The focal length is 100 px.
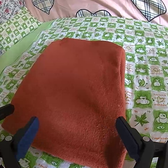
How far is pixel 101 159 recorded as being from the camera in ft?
0.35

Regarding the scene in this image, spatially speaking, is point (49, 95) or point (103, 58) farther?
point (103, 58)

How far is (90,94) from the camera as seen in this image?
16.2cm

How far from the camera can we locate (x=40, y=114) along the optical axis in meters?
0.15

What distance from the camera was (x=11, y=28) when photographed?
0.45m

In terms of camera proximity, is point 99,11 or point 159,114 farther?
point 99,11

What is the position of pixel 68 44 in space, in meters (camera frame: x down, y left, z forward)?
(-0.111, 0.043, 0.269)

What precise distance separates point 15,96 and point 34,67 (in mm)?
86

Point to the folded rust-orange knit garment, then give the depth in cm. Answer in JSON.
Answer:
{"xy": [75, 99], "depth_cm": 16.2}

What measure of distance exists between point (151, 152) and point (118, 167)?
0.242 ft

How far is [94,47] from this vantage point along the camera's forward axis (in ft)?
0.80

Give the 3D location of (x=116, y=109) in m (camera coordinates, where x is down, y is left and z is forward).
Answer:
(0.037, -0.048, 0.141)

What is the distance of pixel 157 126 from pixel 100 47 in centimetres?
20.7

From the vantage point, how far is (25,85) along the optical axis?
190 mm

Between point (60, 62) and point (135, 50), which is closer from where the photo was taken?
point (60, 62)

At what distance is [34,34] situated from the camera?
483 millimetres

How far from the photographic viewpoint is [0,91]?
24.1 centimetres

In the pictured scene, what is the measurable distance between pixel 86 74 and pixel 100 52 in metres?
0.07
